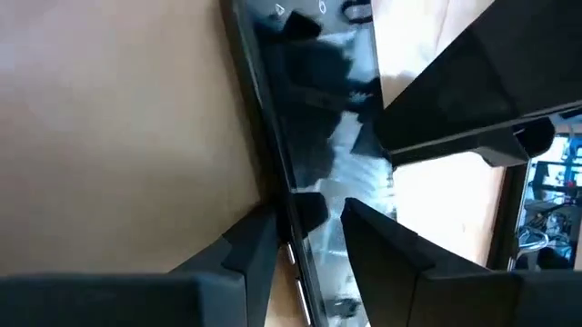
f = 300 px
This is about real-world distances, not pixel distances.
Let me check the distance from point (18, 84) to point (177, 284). 2.6 inches
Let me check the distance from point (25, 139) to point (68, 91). 0.6 inches
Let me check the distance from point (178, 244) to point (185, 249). 0.1 inches
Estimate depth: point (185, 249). 3.8 inches
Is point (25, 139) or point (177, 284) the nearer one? Point (177, 284)
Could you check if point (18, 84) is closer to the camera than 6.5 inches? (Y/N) Y
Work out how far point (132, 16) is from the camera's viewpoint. 3.2 inches
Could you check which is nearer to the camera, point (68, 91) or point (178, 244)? Point (68, 91)
